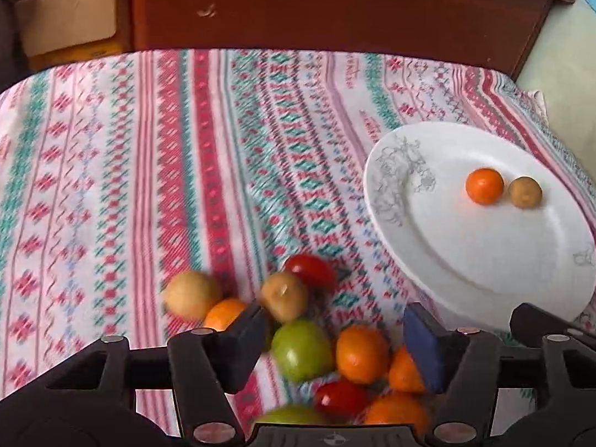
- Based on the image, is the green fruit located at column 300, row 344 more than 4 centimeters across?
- no
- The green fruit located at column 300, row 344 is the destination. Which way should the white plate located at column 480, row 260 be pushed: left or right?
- left
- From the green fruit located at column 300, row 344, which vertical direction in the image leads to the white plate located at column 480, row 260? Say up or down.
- up
